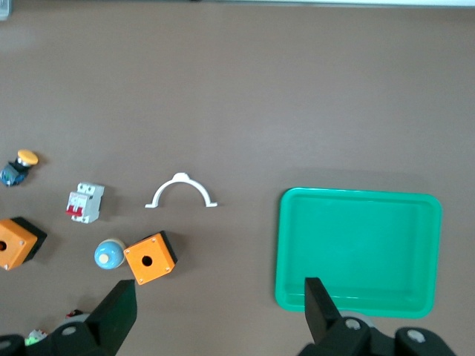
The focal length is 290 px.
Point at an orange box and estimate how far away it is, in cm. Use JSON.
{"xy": [151, 257], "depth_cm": 56.6}
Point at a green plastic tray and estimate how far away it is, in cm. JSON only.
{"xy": [368, 242], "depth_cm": 61.8}
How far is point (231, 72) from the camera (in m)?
0.608
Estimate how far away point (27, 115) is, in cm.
62.2
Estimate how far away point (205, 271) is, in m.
0.631
